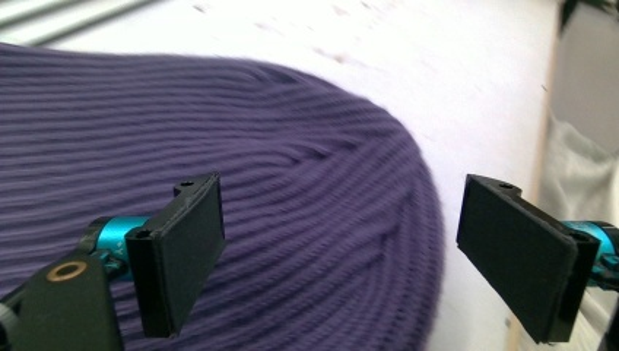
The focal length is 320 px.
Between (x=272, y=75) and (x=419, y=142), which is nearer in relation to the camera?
(x=272, y=75)

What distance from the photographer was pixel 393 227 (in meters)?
0.14

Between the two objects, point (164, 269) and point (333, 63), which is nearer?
point (164, 269)

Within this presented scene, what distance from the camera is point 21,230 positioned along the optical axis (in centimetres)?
11.1

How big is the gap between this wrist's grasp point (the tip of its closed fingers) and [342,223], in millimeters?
27

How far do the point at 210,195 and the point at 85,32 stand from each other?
19.9 centimetres

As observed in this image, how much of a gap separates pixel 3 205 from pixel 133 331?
7.4cm

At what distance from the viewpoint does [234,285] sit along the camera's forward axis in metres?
0.10

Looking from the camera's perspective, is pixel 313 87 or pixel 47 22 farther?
pixel 47 22

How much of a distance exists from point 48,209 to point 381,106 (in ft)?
0.58

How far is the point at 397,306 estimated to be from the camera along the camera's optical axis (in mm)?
125

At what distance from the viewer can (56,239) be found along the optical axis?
4.00 inches

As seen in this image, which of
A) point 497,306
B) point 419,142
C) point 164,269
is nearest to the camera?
point 164,269

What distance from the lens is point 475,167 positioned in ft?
0.60

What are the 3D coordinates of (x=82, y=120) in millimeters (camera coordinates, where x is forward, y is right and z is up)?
(140, -102, 24)

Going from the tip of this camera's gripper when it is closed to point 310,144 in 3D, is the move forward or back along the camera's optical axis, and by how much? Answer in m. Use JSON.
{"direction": "forward", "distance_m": 0.039}

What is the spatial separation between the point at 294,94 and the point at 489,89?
0.16 m

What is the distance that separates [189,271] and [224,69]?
0.12 meters

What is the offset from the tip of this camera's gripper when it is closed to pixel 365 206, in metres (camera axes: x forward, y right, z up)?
(0.030, 0.016, -0.007)

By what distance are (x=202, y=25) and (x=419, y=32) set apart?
0.589 feet

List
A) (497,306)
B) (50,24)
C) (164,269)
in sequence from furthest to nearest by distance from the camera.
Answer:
(50,24)
(497,306)
(164,269)

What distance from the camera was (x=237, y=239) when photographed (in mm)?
109

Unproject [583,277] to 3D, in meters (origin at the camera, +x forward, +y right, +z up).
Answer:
(0.064, 0.056, -0.021)

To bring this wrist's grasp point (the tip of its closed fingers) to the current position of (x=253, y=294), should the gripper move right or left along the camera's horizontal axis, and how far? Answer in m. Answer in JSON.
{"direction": "left", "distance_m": 0.030}

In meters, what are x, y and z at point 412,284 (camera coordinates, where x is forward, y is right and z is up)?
(0.130, 0.042, -0.045)

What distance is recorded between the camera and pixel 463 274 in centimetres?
14.3

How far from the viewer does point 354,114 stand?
16.4 centimetres
